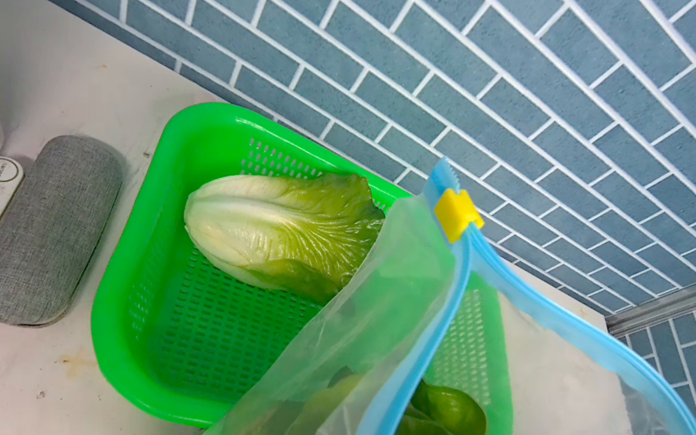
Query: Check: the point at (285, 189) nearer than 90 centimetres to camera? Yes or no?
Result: yes
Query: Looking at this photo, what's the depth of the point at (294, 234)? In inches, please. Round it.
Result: 14 inches or so.
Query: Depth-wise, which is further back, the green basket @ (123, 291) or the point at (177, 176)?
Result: The point at (177, 176) is further.
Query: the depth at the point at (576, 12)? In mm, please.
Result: Depth: 412 millimetres.
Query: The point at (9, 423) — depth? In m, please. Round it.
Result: Somewhere near 0.27 metres.
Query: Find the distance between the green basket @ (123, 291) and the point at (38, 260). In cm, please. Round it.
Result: Around 9 centimetres.
